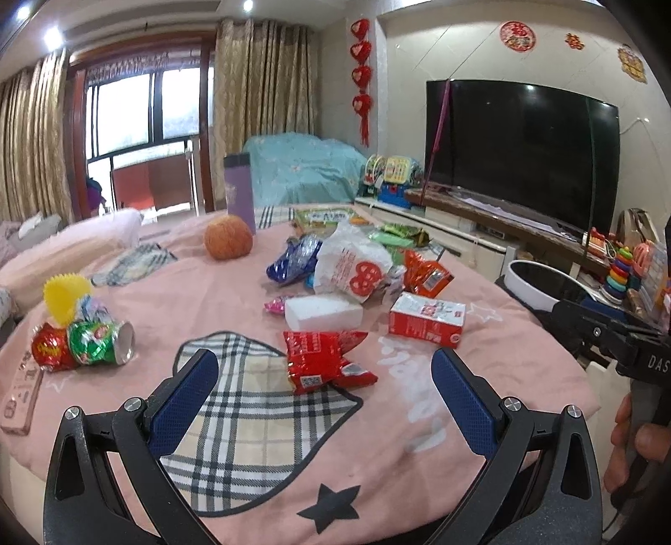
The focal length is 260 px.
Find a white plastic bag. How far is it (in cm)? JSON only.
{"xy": [352, 263], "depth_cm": 31.0}
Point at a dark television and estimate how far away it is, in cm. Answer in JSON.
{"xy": [513, 142], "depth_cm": 95.0}
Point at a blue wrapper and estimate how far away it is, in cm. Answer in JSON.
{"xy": [297, 263], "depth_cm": 36.9}
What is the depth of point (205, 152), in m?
2.133
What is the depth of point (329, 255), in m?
0.315
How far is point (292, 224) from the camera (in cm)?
65.4
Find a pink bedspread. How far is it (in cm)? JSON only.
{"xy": [401, 447], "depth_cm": 16.0}
